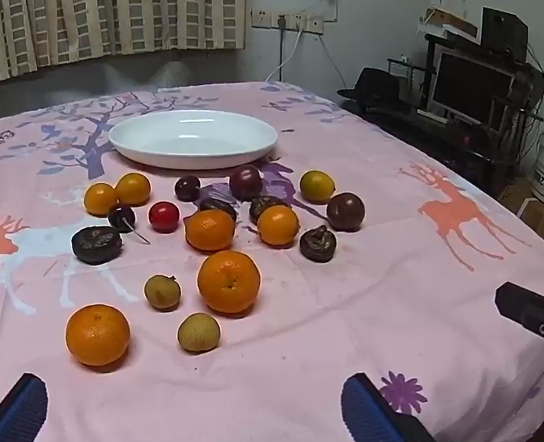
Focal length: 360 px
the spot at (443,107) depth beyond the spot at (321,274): 126.0cm
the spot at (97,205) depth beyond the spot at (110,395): 17.2cm
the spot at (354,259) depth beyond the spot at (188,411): 16.2cm
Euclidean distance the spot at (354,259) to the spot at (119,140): 38.2cm
